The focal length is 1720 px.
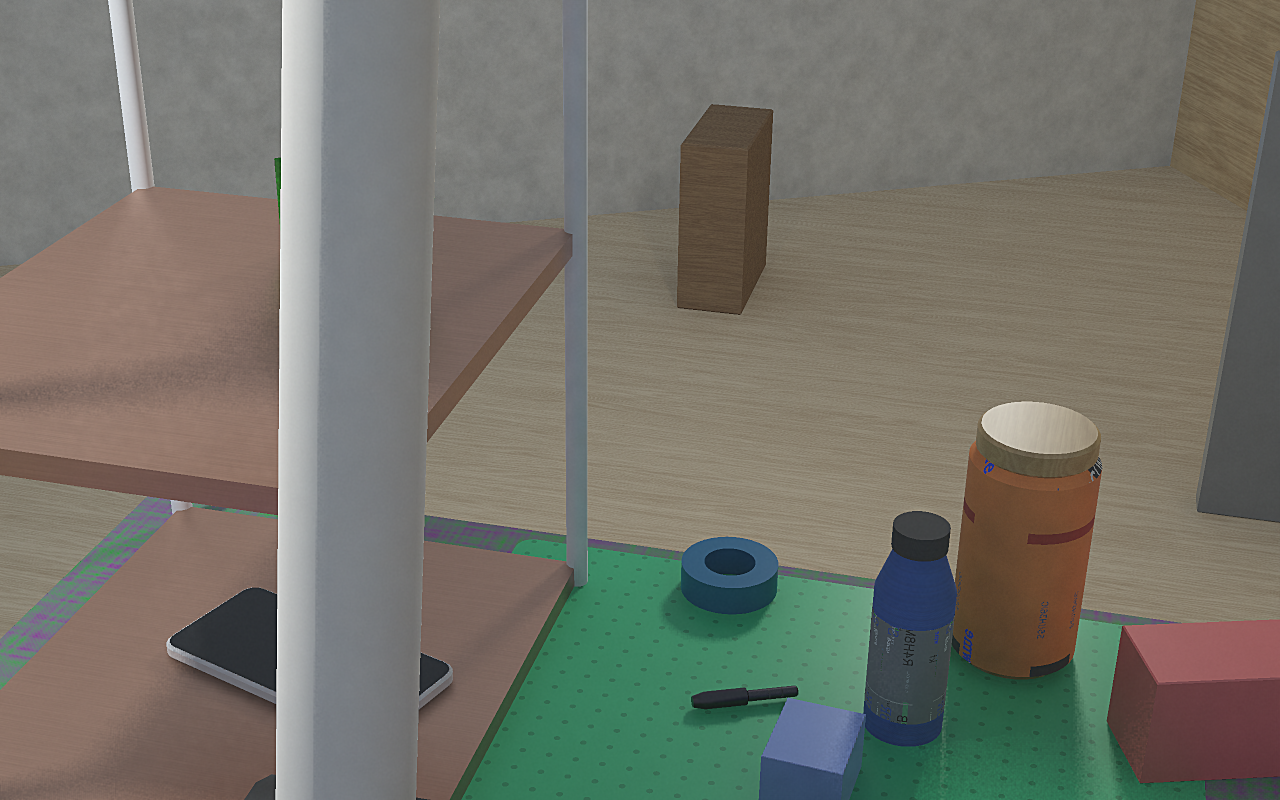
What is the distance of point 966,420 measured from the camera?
333.0cm

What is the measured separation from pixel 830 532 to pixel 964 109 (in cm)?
188.7

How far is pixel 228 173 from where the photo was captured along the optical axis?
4.02 meters

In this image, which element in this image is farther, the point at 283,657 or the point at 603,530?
the point at 603,530

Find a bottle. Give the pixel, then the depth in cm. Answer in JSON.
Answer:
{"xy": [911, 633], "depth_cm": 90.8}

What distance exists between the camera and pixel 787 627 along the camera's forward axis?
104.3 centimetres

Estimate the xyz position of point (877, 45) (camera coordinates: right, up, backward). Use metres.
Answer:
(0.596, 0.890, -4.327)

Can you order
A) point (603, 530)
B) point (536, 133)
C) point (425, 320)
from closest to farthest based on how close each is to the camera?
point (425, 320) → point (603, 530) → point (536, 133)

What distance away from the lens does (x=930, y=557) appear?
2.937 ft

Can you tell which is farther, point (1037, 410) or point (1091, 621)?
point (1091, 621)

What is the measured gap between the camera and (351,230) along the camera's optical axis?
19.66 inches

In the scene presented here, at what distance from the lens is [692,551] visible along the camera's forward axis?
3.555 ft

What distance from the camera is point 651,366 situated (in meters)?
3.53

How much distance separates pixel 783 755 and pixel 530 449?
7.684ft

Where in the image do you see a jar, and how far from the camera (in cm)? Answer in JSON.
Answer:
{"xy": [1025, 538], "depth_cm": 95.0}

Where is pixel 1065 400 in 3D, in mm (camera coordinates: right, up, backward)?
(843, -1, -3414)

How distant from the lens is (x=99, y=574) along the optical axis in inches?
42.77

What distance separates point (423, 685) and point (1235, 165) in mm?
3927

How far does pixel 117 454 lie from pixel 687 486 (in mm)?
2372
